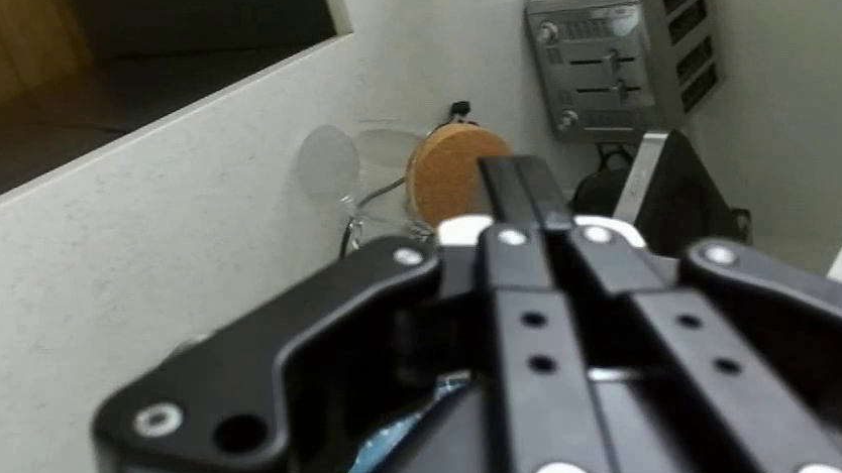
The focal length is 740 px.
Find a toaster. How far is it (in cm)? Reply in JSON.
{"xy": [616, 40], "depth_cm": 105.0}
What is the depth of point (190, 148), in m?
0.764
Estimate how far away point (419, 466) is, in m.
0.083
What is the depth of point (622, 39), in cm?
104.4
